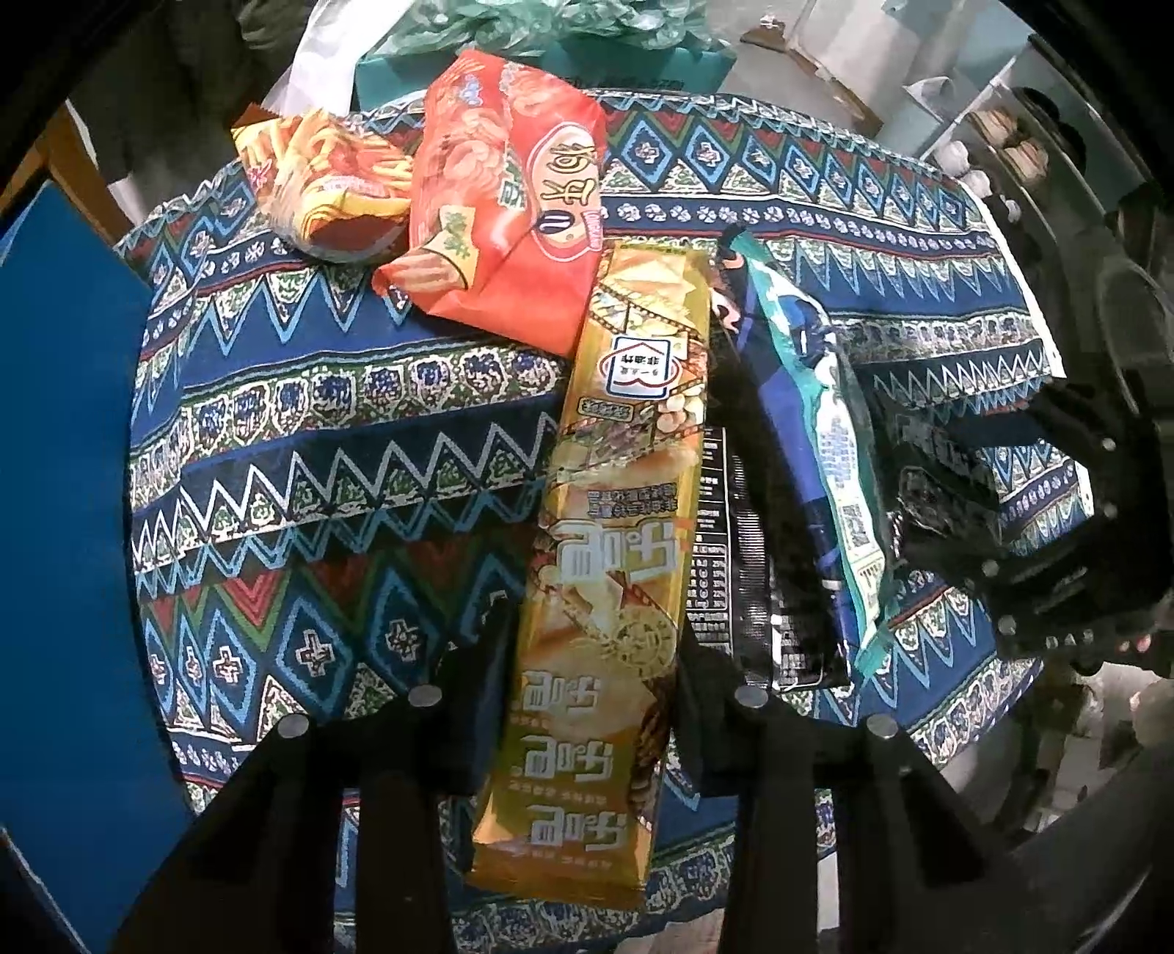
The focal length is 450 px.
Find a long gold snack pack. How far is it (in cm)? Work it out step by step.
Position in the image: (624, 529)
Opposite edges: (531, 562), (687, 584)
Size in the image = sqrt((687 - 531)**2 + (584 - 562)**2) = 158 px
Physical size ~ 3.7 cm
Distance from the camera = focal length * physical size / size in the image = 450 * 3.7 / 158 = 10.5 cm
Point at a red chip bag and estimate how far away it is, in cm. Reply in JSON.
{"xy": [515, 213], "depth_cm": 13.6}
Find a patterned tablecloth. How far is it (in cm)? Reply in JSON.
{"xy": [307, 454], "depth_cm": 13.1}
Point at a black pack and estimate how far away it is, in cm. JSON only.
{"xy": [733, 557], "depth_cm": 13.2}
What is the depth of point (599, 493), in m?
0.109
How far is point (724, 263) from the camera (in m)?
0.130
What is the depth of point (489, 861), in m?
0.075
